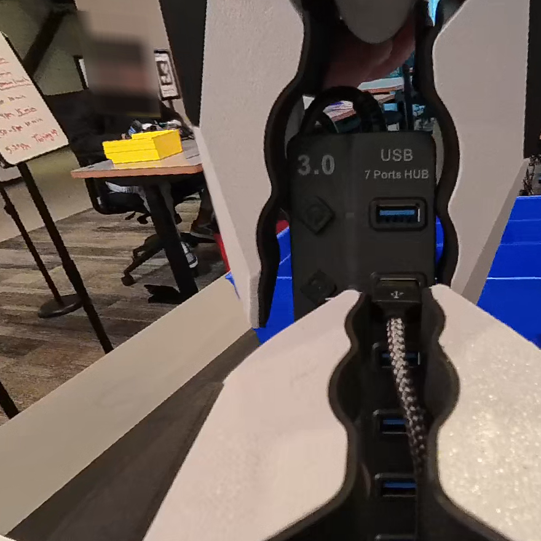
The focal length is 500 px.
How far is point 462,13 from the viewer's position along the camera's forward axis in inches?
4.88

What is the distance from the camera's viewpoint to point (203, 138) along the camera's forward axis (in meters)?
0.149

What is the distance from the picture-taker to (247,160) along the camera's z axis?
0.148 m

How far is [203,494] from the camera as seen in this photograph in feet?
0.239

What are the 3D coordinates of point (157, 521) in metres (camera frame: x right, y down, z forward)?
(-0.015, 0.035, 0.070)

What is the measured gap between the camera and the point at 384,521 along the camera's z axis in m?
0.140

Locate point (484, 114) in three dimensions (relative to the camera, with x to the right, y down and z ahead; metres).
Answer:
(0.058, -0.042, 0.129)

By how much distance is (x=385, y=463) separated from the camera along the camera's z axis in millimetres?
141

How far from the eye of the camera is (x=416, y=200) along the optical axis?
145 millimetres

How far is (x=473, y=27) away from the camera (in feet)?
0.407

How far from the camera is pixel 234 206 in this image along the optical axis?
0.153 meters
